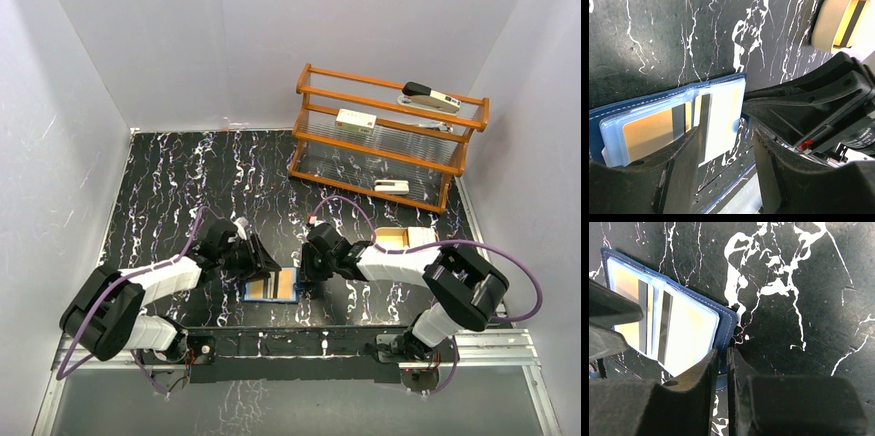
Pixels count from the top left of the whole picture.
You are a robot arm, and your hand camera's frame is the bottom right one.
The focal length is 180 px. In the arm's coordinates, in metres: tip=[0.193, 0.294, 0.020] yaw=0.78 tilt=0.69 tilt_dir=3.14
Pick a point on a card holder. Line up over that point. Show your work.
Card holder: at (669, 320)
Spot straight below the gripper: (722, 350)
Offset right in the image ≈ -0.053 m
Offset up in the image ≈ 0.019 m
Image right, in the arm's axes = (cos(yaw), sin(yaw)) = (cos(0.78), sin(0.78)) = (0.711, 0.703)
Image up, in the arm's axes = (-sin(yaw), cos(yaw)) = (-0.703, 0.711)
Move = offset right × image right + offset up × image up = -0.053 × (0.711, 0.703) + 0.019 × (-0.703, 0.711) = (-0.051, -0.024) m
Target = tip + move = (0.193, 0.294) + (-0.051, -0.024) = (0.142, 0.270) m
Distance to move = √((-0.051)² + (-0.024)²) = 0.056 m
Lined up before moving (within 0.02 m)? 0.056 ≥ 0.02, so no
